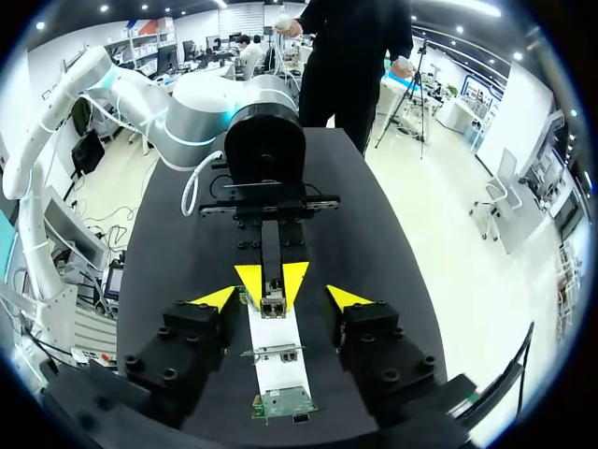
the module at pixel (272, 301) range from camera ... 5.0 in
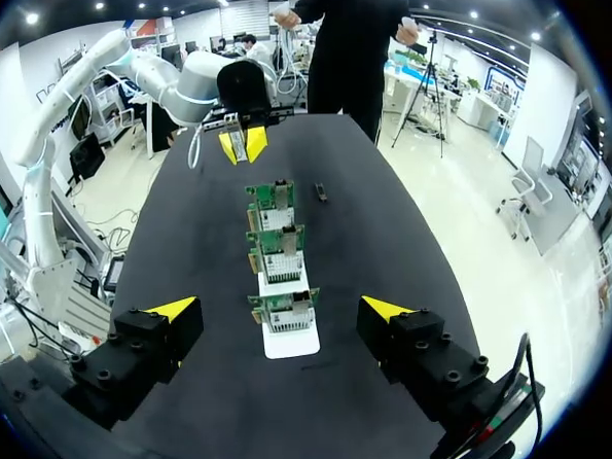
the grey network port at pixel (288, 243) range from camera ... 9.8 in
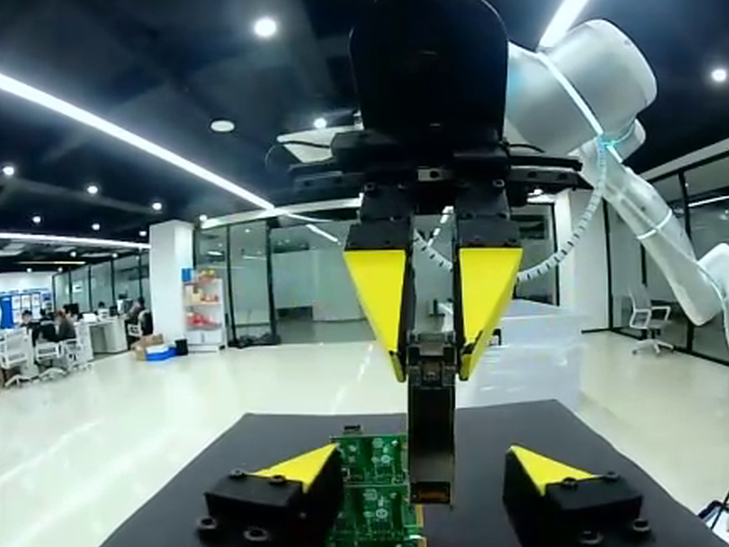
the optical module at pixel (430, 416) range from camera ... 3.7 in
